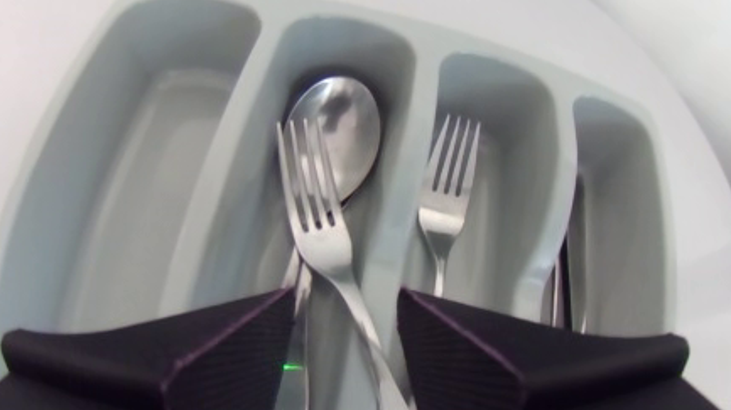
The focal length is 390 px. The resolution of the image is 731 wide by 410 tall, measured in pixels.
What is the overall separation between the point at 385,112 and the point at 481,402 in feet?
0.452

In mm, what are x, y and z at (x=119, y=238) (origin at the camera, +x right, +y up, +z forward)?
(-118, -17, 157)

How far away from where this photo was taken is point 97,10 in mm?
206

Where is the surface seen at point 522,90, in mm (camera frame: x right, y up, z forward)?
(72, 52, 159)

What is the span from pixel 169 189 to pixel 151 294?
51mm

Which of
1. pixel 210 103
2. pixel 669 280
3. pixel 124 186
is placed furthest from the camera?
pixel 210 103

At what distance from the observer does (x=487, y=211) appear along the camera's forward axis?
0.567ft

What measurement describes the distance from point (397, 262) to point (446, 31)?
10.3cm

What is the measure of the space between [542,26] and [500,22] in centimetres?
4.3

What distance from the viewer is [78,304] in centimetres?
14.2

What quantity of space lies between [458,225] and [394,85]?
68 mm

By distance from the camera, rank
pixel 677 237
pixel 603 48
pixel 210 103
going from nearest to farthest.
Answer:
pixel 210 103
pixel 677 237
pixel 603 48

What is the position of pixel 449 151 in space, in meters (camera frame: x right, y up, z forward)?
(0.039, 0.025, 0.173)

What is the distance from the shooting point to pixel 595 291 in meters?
0.169

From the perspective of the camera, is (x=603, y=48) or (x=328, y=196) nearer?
(x=328, y=196)

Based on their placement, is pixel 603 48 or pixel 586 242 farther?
pixel 603 48

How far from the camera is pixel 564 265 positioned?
0.179 metres

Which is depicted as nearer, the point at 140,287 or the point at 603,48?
the point at 140,287

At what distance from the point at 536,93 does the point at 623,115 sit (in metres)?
0.055

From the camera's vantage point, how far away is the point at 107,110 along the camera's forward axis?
153 mm

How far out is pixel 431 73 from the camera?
14.9 centimetres

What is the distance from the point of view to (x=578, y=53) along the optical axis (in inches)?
10.00

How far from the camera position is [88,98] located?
0.137 meters
